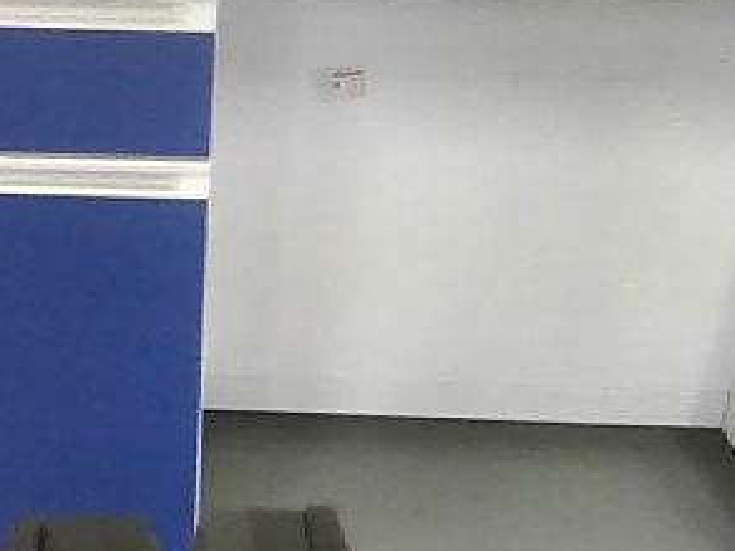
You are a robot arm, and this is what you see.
I'm checking: the surface at (195, 446) further than 2 m from the camera? -> no
I'm checking: the surface at (429, 192) further than 0.74 m from the camera? -> yes
I'm checking: the surface at (250, 403) further than 2 m from the camera? -> no
I'm checking: the surface at (703, 220) further than 2 m from the camera? -> no
I'm checking: the surface at (147, 434) further than 2.3 m from the camera? -> no
I'm checking: the surface at (318, 313) further than 0.62 m from the camera? -> yes
